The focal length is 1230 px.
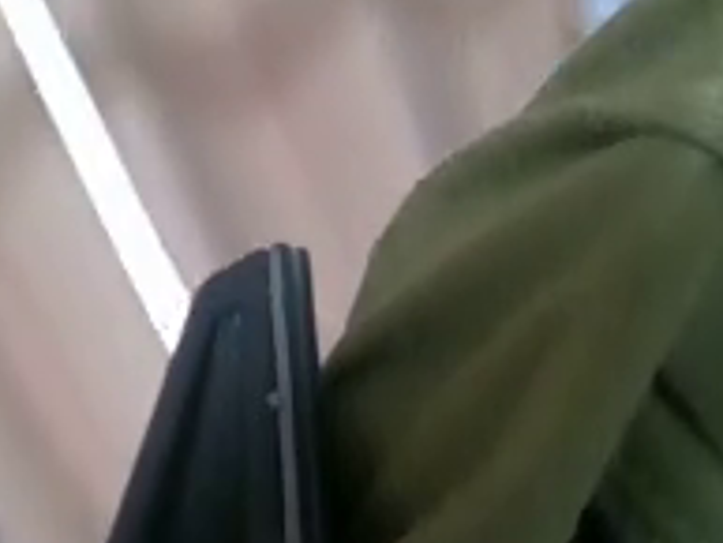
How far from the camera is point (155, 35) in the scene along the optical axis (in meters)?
0.710

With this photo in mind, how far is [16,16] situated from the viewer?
2.207 feet

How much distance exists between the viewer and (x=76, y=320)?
795 millimetres

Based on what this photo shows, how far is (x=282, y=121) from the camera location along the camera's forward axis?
769 millimetres

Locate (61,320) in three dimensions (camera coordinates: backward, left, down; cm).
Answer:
(-79.1, 19.9, 3.2)

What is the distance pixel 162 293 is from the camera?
806 millimetres

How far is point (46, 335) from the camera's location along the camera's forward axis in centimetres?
79.5

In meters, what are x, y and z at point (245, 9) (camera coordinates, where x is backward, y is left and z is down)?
(-0.721, 0.070, -0.153)

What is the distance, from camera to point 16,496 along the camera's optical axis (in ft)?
2.835

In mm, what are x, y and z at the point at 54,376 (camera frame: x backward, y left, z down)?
(-813, 210, 71)

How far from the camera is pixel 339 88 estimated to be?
0.769 metres

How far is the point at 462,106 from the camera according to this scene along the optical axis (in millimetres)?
810
